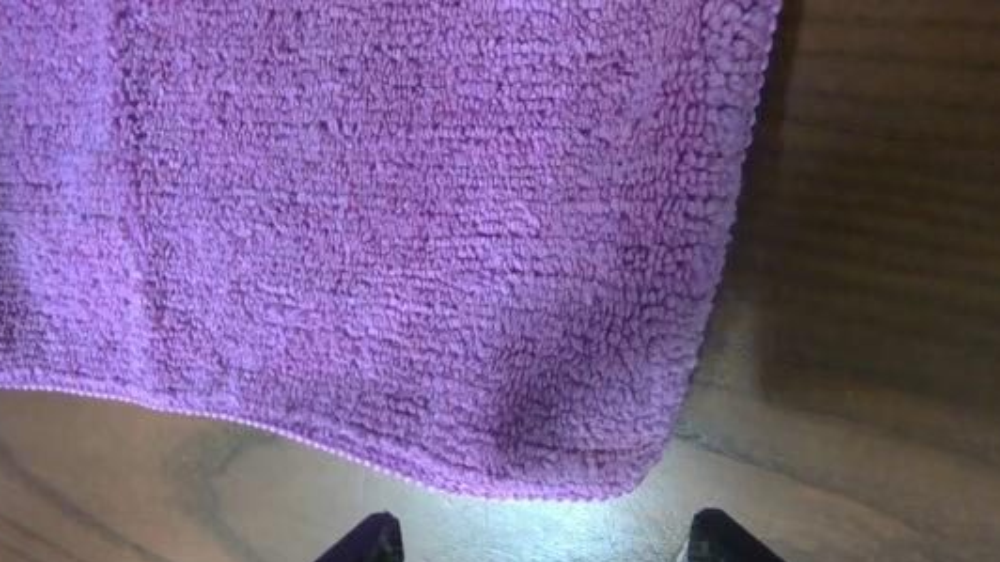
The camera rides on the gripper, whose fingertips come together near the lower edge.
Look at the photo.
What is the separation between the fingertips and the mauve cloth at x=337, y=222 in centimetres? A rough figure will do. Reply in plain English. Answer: Straight-line range from the fingertips to the mauve cloth: 7 cm.
